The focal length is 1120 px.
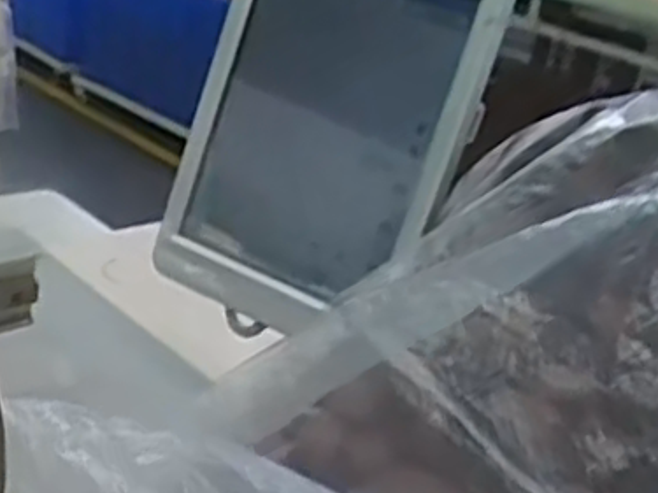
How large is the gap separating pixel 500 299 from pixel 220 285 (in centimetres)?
23.7

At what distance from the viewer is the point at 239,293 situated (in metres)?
0.589

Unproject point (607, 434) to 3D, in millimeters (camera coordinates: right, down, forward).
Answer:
(87, 59, 357)

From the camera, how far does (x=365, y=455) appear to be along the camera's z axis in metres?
0.473

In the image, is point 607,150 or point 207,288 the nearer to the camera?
point 607,150

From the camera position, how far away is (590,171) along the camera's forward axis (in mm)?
538

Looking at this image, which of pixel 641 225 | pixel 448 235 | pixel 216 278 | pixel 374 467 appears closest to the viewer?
pixel 641 225

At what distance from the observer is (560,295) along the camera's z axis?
1.266 feet

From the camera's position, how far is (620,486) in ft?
1.162

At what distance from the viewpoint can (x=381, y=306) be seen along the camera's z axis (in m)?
0.397

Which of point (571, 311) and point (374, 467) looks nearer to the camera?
point (571, 311)

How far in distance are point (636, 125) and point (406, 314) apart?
0.214 m

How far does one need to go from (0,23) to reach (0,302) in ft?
1.533

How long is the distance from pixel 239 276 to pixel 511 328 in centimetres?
23.2

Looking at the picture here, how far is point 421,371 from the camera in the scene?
0.382m

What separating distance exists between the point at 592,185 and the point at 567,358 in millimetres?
180

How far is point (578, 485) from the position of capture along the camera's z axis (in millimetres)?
357

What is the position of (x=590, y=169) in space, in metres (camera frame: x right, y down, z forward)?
(0.123, -0.036, 0.539)

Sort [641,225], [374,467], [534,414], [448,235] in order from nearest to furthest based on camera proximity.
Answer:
[534,414], [641,225], [374,467], [448,235]

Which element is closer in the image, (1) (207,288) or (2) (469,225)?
(2) (469,225)

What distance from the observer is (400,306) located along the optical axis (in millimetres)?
396

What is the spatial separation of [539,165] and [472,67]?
6.5 centimetres

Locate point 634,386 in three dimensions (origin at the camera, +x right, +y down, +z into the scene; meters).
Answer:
(0.095, 0.044, 0.356)
